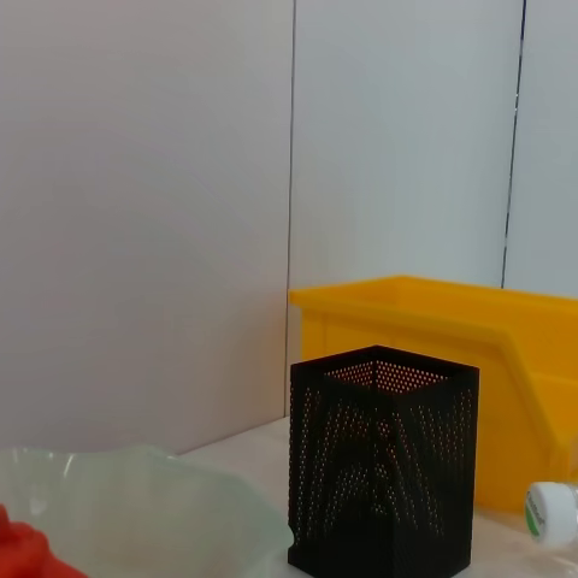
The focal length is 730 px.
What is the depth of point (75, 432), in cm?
46.4
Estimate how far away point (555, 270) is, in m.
0.872
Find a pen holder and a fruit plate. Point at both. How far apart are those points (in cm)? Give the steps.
Pen holder: at (383, 476), depth ≈ 33.9 cm
Fruit plate: at (171, 494), depth ≈ 37.9 cm
Gap across the image ≈ 10.8 cm
Depth gap = 37.9 − 33.9 = 4.0 cm
Distance = √(gap across the image² + depth gap²) = √(10.8² + 4.0²) = 11.5 cm
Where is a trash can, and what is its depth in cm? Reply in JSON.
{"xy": [483, 349], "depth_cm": 44.0}
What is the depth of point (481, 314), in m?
0.576
